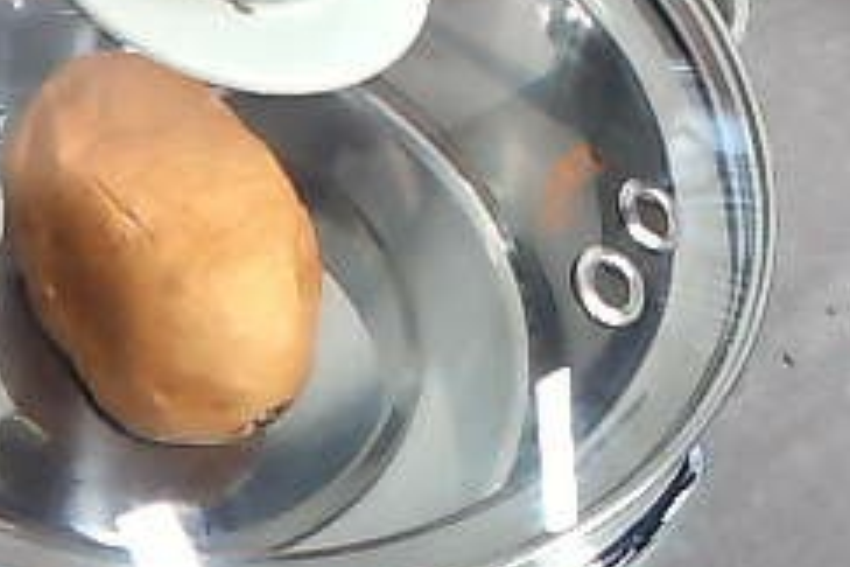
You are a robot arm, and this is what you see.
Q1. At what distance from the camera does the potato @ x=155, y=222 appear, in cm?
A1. Roughly 33.1 cm.

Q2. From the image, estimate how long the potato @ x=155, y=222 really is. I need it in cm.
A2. Estimated 8.7 cm.

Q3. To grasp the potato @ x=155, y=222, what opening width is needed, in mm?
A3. Close to 61 mm.

